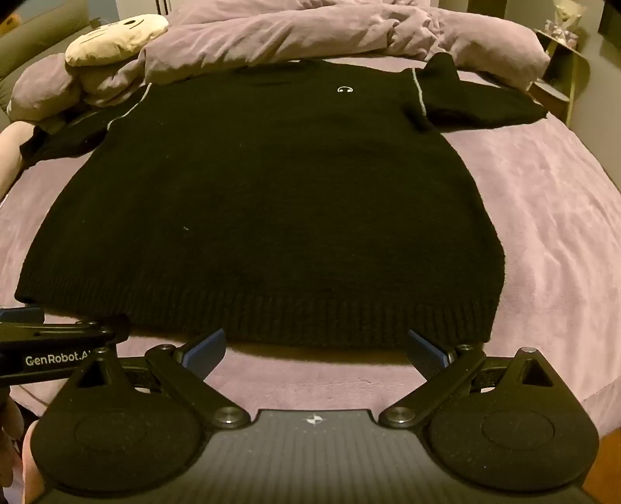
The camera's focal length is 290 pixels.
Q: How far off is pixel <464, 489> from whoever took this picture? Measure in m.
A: approx. 0.034 m
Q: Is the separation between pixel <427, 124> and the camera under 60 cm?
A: yes
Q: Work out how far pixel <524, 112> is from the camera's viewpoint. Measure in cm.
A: approx. 41.6 cm
